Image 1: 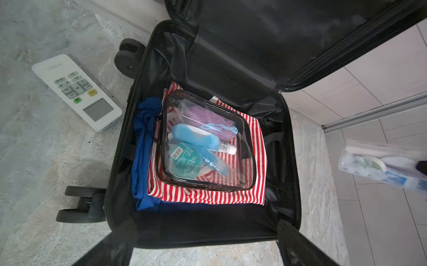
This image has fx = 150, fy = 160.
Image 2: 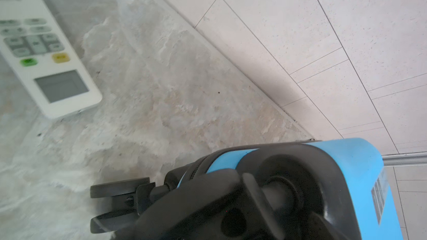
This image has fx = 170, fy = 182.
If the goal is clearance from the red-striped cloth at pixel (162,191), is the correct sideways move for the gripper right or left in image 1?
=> right
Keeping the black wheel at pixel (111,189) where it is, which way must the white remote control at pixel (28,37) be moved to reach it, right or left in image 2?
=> right
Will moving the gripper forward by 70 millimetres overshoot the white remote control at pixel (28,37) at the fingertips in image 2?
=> no
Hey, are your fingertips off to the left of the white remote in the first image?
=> no
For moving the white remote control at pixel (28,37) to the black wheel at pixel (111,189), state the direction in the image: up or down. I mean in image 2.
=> down
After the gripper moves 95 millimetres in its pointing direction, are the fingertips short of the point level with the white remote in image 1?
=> yes
